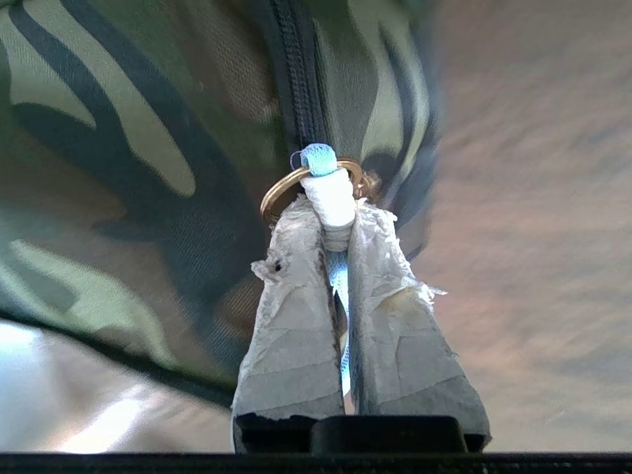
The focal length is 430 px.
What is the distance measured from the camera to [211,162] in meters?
0.17

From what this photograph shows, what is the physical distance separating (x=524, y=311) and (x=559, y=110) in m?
0.13

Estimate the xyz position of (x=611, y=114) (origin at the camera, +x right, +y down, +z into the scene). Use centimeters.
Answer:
(15.7, -6.5, 23.1)

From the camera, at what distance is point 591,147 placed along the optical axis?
240 millimetres

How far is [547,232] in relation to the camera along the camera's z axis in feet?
0.88

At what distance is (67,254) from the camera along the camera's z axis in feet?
0.75

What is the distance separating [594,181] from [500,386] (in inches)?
6.62

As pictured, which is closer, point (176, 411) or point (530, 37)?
point (530, 37)

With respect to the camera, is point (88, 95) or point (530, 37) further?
point (530, 37)

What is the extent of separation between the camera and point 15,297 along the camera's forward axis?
0.26 m

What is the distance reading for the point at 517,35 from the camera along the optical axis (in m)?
0.24

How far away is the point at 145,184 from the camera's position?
19.2 cm

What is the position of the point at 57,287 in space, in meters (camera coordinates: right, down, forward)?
(-0.154, 0.030, 0.244)

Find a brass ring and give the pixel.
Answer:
[282, 187]

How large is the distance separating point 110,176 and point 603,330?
0.997 ft

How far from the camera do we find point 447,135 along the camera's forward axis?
276 millimetres

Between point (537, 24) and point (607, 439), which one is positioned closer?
point (537, 24)

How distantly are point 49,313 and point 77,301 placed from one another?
0.098ft
